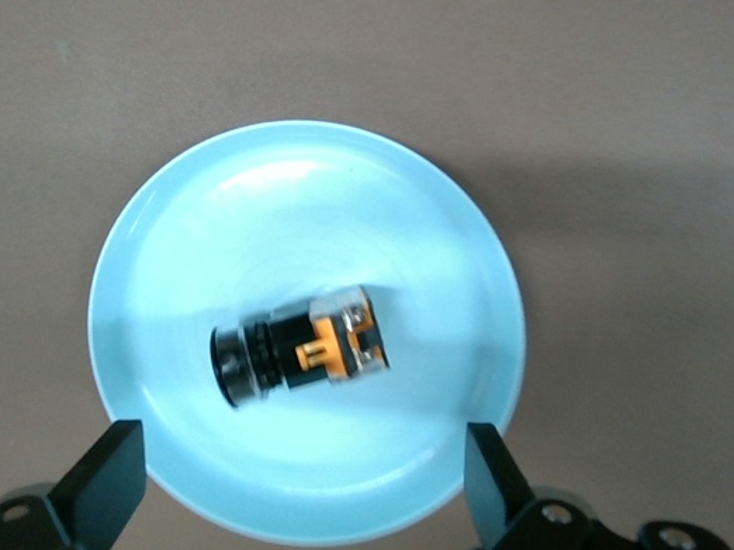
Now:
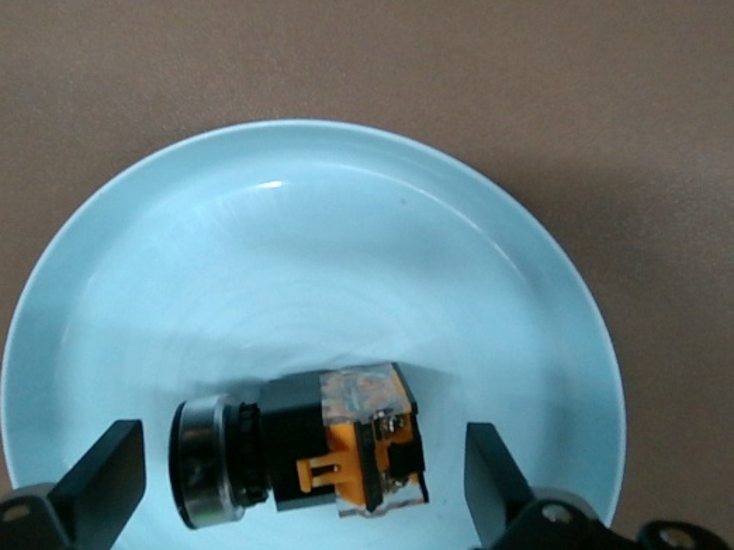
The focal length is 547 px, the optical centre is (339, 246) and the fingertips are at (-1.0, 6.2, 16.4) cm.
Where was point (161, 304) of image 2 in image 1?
[192, 265]
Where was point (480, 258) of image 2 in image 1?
[412, 203]
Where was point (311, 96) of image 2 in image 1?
[277, 105]
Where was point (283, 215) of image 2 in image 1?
[269, 191]
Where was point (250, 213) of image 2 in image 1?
[246, 193]
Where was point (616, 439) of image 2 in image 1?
[518, 316]
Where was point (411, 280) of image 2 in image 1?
[366, 225]
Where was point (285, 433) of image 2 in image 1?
[285, 333]
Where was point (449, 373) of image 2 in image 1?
[400, 288]
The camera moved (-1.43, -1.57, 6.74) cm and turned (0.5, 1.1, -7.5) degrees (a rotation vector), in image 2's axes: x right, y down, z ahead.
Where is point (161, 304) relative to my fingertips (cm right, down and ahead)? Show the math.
Same point in image 1: (192, 265)
Lens distortion: small
Without the rotation = (192, 265) rotated by (-0.5, -1.1, 7.5) degrees = (179, 250)
Parallax in y = 250 - 304 = -54 px
Pixels from centre = 250 - 246 = 4 px
Depth = (focal length * move down - pixels from centre * move ahead) / parallax = (547 * (-1.57) - 4 * 6.74) / (-54) = (-858.79 - 26.96) / (-54) = -885.75 / (-54) = 16.4 cm
Right of the camera = (x - centre x) * depth / focal length = (161 - 339) * 16.4 / 547 = -5.3 cm
Down from the camera = (y - centre y) * depth / focal length = (304 - 246) * 16.4 / 547 = 1.7 cm
Offset = (right, down, depth) - fingertips = (-5.3, 1.7, 16.4) - (-1.0, 6.2, 16.4) = (-4.3, -4.5, 0.0) cm
If I closed now, would that point be between the fingertips? no
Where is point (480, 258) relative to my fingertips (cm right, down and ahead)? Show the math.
Same point in image 1: (412, 203)
Lens distortion: small
Without the rotation = (412, 203) rotated by (-0.5, -1.1, 7.5) degrees = (406, 217)
Parallax in x = 406 - 480 = -74 px
Pixels from centre = 406 - 339 = 67 px
Depth = (focal length * move right - pixels from centre * move ahead) / parallax = (547 * (-1.43) - 67 * 6.74) / (-74) = (-782.21 - 451.58) / (-74) = -1233.79 / (-74) = 16.7 cm
Right of the camera = (x - centre x) * depth / focal length = (480 - 339) * 16.7 / 547 = 4.3 cm
Down from the camera = (y - centre y) * depth / focal length = (258 - 246) * 16.7 / 547 = 0.4 cm
Offset = (right, down, depth) - fingertips = (4.3, 0.4, 16.7) - (-1.0, 6.2, 16.4) = (5.3, -5.8, 0.3) cm
If I closed now, would that point be between the fingertips? no
